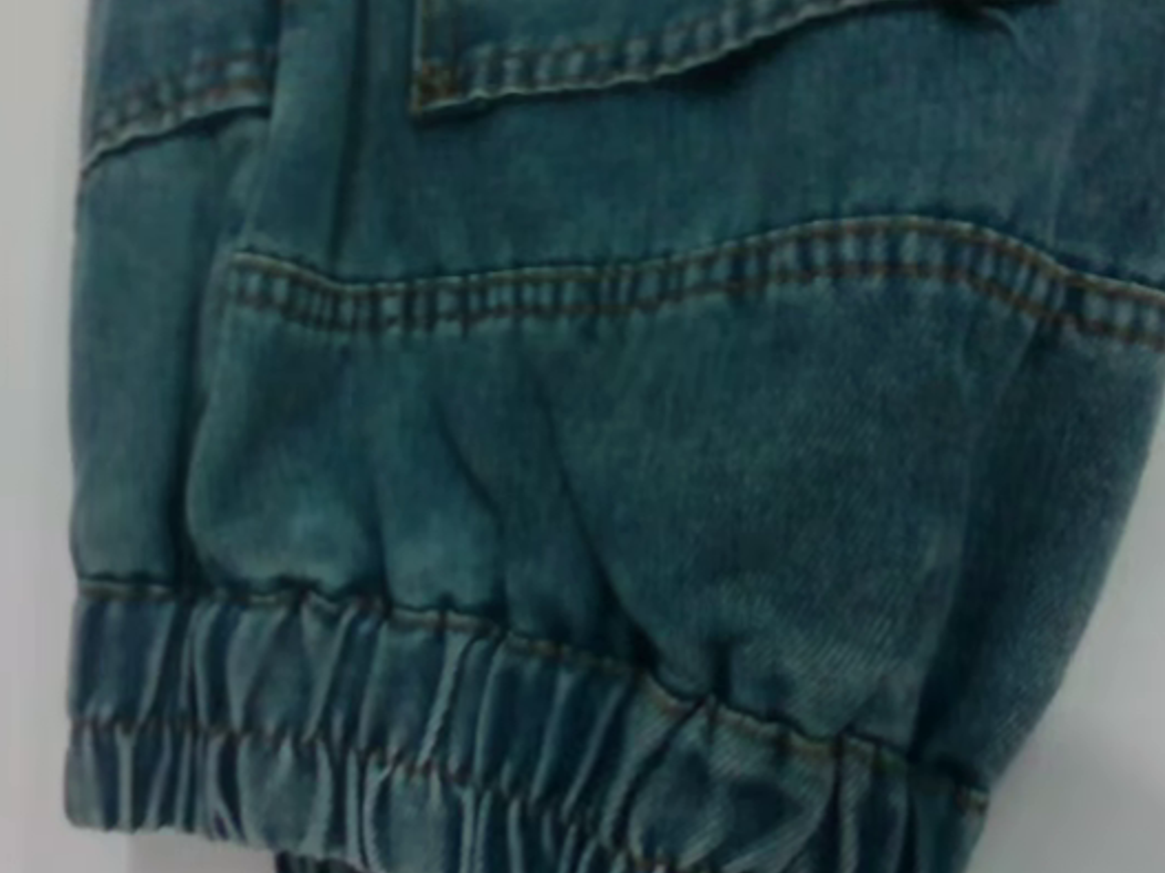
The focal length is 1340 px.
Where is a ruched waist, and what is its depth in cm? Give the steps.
Pixel: (509, 752)
Endpoints: (74, 726), (915, 767)
Apparent size = √((915 - 74)² + (767 - 726)²) = 842 px
True size ≈ 13.0 cm
Depth = focal length · true size / apparent size = 1340 · 13.0 / 842 = 20.7 cm
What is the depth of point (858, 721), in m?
0.182
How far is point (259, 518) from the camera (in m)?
0.217
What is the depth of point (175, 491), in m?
0.222
